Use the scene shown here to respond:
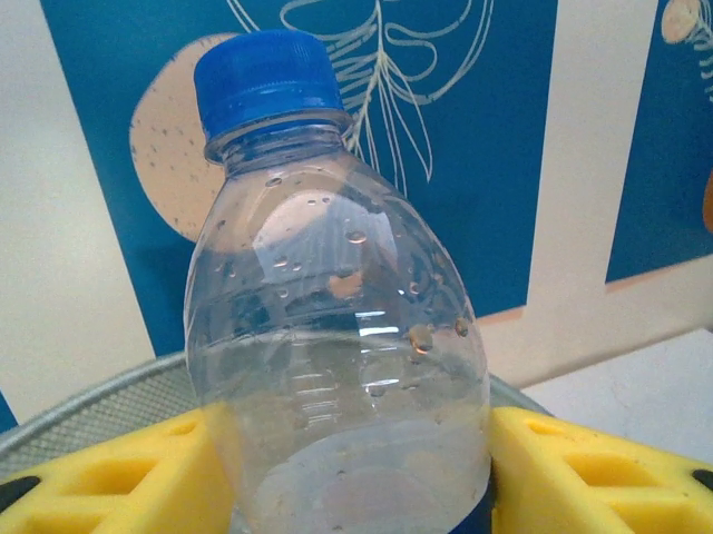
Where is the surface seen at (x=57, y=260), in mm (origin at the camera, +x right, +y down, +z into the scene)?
(-239, -4, 345)

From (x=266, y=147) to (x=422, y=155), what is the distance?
0.35 m

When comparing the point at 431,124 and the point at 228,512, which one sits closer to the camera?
the point at 228,512

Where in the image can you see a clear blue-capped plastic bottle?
(333, 323)

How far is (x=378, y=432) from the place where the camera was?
0.237ft

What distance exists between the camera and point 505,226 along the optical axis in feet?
1.58

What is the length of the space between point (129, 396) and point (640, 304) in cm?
64.9

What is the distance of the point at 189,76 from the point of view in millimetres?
328

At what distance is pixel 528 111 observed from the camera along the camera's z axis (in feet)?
1.43

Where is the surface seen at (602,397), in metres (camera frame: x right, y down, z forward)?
(0.316, 0.170, 0.561)

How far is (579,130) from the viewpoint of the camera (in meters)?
0.47

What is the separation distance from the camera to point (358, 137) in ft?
1.27

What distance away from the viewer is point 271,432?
0.07 meters

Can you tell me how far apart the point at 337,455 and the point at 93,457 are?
0.129 feet

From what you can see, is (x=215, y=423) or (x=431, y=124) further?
(x=431, y=124)

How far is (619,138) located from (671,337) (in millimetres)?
360

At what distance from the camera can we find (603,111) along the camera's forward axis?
1.528ft

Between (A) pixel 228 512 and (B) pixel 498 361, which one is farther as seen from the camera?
(B) pixel 498 361
